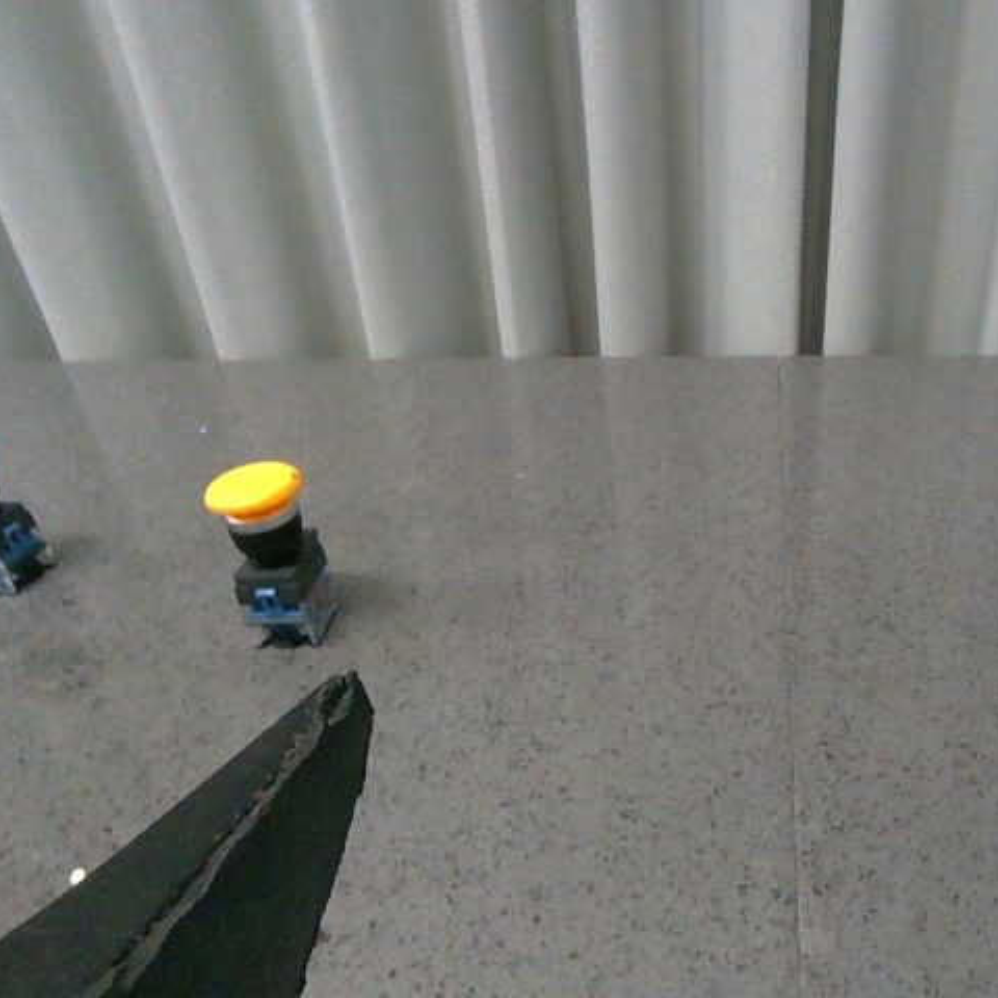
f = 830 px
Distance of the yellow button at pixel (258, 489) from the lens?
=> About 335 mm.
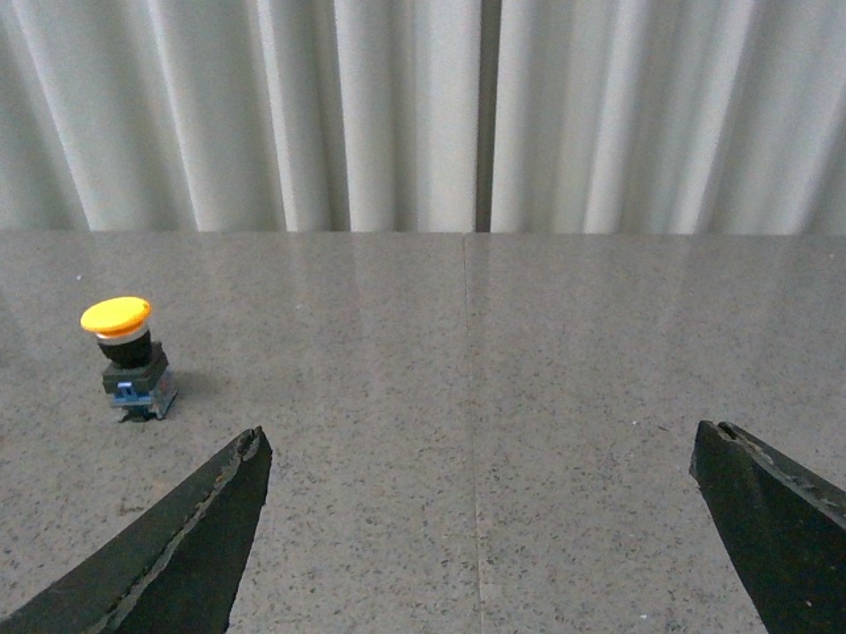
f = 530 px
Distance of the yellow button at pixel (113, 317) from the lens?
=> About 314 mm.
